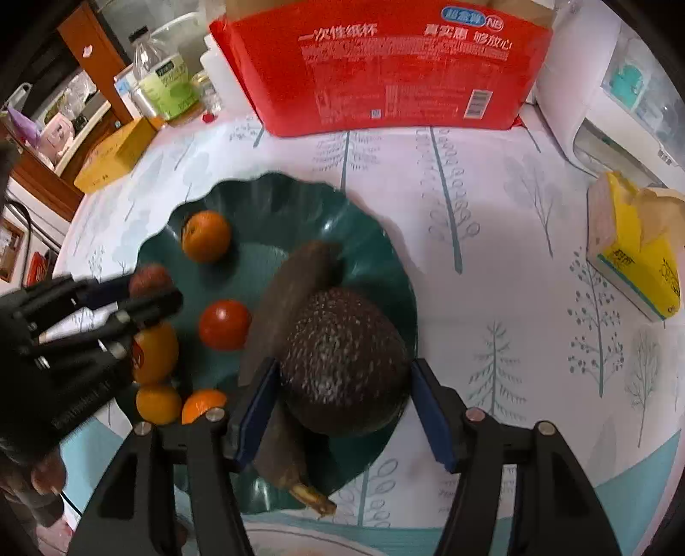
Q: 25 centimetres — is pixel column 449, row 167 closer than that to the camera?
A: yes
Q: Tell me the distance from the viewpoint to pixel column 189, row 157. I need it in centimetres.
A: That's 24.9 centimetres.
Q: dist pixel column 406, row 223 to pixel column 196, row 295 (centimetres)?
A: Approximately 16.9 centimetres.
